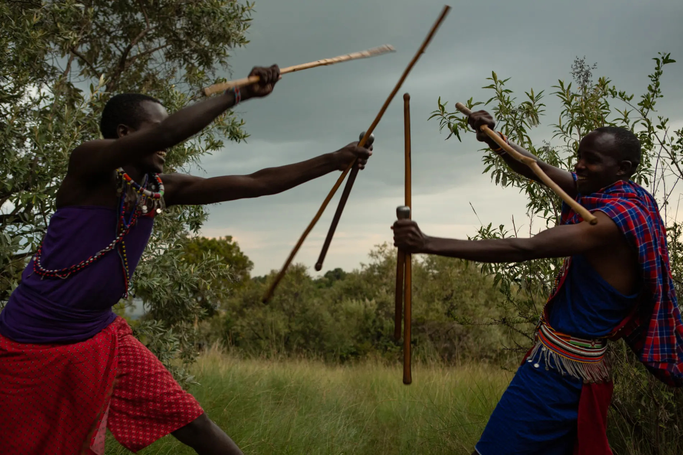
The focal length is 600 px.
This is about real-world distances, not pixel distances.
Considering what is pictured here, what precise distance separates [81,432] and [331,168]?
165 cm

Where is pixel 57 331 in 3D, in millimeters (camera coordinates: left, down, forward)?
(1184, 434, 2520)

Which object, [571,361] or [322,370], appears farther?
[322,370]

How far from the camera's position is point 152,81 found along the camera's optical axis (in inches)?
251

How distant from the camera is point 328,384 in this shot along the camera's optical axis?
6.54 m

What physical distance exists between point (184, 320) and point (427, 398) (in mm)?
2372

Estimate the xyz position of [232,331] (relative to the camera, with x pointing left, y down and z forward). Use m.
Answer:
(2.55, 2.44, 14.20)

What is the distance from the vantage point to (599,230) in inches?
95.0

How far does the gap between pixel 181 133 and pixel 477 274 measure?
9.99m

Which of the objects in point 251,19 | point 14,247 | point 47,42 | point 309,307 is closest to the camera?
point 14,247

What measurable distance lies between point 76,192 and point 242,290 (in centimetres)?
1322

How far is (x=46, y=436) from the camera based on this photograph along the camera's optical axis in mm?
2600

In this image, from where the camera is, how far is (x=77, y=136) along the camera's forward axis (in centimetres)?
440

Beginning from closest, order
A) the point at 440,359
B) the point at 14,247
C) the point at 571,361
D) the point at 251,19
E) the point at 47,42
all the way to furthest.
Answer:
the point at 571,361, the point at 14,247, the point at 47,42, the point at 251,19, the point at 440,359

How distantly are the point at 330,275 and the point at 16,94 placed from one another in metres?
16.7

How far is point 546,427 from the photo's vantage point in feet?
8.50

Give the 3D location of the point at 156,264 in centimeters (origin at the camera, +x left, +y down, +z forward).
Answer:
(147, 29, 479)

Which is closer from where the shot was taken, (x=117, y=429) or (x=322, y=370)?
(x=117, y=429)

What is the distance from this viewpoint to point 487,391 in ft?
17.5

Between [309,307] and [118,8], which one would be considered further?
[309,307]

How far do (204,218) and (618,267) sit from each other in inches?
147

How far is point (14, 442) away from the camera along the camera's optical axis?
254 centimetres

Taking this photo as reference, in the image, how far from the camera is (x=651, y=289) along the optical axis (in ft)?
8.38
